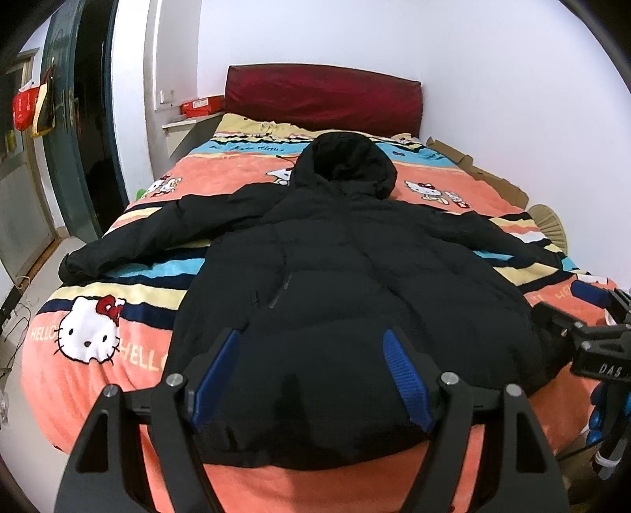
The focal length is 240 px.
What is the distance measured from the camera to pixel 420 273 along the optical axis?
33.7 cm

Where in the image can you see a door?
(67,130)

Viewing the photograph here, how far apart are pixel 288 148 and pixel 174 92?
91.4 centimetres

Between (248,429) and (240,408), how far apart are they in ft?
0.056

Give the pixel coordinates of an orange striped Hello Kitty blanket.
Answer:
(99,336)

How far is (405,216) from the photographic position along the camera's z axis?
543mm

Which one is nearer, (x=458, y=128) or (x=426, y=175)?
(x=426, y=175)

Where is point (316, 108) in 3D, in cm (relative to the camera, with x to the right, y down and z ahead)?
(3.1, -107.7, 141.1)

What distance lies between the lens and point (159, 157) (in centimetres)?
113.9

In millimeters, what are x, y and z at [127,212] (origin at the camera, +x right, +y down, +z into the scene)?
(-545, -157, 553)

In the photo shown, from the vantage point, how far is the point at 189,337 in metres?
0.232

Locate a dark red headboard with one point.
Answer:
(323, 95)

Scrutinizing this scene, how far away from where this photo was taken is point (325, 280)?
288mm

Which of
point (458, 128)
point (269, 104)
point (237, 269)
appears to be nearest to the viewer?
point (237, 269)

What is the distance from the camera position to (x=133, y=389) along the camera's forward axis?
191 millimetres

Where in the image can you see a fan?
(550, 225)

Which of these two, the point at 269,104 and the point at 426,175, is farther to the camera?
the point at 269,104

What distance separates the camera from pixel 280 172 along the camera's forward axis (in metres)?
0.774

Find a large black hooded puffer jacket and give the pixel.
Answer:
(347, 284)

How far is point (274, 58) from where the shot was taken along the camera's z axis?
1.265 m

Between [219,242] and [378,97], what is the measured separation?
165.4 centimetres

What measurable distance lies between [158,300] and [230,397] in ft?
0.712
